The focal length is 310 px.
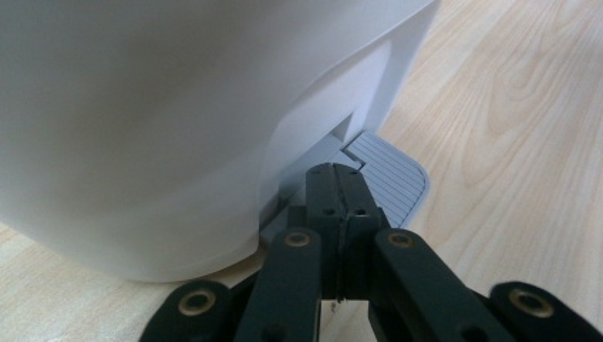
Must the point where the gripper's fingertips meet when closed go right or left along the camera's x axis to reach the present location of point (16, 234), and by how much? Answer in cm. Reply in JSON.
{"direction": "left", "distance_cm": 11.3}

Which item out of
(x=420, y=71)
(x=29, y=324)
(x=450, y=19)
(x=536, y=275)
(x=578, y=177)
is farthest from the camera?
(x=450, y=19)

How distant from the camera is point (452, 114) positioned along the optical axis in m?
0.173

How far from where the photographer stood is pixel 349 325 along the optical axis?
3.94 inches

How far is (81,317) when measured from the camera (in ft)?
0.322

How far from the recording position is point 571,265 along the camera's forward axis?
124mm

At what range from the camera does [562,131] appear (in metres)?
0.172

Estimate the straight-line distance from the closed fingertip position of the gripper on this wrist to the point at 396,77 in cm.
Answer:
5.2

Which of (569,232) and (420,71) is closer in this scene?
(569,232)

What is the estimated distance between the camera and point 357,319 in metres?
0.101

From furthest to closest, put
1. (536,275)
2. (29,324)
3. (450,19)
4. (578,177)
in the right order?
(450,19)
(578,177)
(536,275)
(29,324)

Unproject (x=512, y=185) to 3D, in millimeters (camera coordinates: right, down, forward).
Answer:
(100, 7, 146)

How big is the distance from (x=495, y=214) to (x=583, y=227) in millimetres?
40

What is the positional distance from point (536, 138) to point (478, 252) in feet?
0.289

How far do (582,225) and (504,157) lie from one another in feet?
0.141

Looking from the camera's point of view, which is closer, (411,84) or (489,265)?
(489,265)

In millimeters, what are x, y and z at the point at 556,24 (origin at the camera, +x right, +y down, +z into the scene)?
(207, -119, 249)

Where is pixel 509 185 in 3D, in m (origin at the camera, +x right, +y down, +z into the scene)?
(0.099, 0.007, 0.146)

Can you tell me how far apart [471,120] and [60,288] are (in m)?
0.200

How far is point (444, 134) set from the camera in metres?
0.162

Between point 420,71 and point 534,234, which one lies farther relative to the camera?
point 420,71

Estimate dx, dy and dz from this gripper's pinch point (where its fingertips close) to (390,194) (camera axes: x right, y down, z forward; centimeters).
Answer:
(2.6, 0.2, 1.0)

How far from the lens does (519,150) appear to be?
16.1 centimetres

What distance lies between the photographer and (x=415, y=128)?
163 millimetres

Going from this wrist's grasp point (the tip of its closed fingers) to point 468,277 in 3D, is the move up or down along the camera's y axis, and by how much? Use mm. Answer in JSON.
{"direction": "down", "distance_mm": 33}

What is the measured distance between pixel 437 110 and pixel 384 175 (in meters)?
0.072

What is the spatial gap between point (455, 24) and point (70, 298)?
282 millimetres
